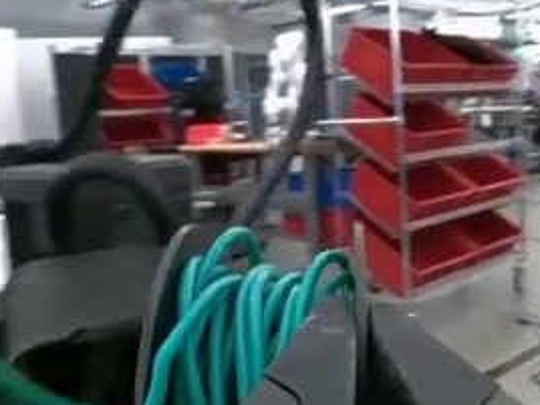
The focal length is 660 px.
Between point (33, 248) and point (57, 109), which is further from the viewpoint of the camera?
point (57, 109)

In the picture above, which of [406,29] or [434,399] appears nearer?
[434,399]

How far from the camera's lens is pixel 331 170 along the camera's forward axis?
3.617m

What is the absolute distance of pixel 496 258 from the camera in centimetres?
351.8

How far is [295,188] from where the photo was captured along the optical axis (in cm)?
387.3

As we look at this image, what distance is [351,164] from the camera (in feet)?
11.440

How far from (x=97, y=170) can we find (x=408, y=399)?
16.0 centimetres

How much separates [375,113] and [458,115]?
55.5 centimetres

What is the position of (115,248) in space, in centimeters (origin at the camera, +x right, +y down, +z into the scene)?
(-5.1, 1.5, 21.8)

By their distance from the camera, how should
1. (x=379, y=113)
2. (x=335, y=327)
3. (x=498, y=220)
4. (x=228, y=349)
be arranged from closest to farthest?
(x=335, y=327) < (x=228, y=349) < (x=379, y=113) < (x=498, y=220)

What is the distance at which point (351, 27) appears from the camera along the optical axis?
10.777 feet

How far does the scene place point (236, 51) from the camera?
5358 mm

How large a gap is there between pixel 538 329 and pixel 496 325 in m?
0.216

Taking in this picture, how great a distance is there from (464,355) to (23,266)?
9.946 feet

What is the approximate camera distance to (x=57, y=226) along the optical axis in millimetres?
212

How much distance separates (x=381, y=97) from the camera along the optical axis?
3.098m

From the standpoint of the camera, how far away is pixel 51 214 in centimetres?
21.1

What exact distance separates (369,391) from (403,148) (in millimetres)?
3067

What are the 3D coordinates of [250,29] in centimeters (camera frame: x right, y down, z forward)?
(-15.4, -144.0, 547.6)

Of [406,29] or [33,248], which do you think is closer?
[33,248]

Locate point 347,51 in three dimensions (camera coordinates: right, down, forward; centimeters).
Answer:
(39.1, -75.6, 327.3)

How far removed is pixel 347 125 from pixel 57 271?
312.0 centimetres

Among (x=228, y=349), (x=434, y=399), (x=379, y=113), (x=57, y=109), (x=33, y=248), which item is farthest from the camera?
(x=57, y=109)
